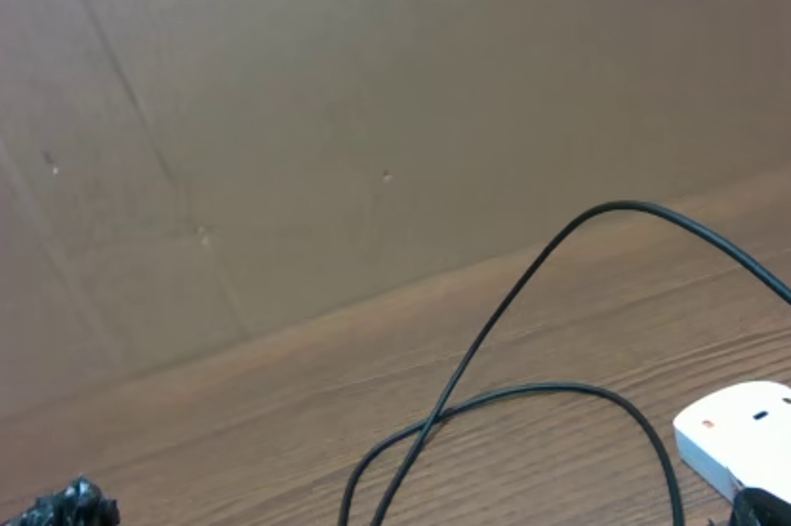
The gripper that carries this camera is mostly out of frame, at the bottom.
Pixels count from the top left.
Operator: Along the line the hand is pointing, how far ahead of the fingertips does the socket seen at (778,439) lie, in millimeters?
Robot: 137
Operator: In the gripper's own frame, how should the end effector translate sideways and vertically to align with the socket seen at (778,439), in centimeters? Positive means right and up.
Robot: [14.5, -9.2]
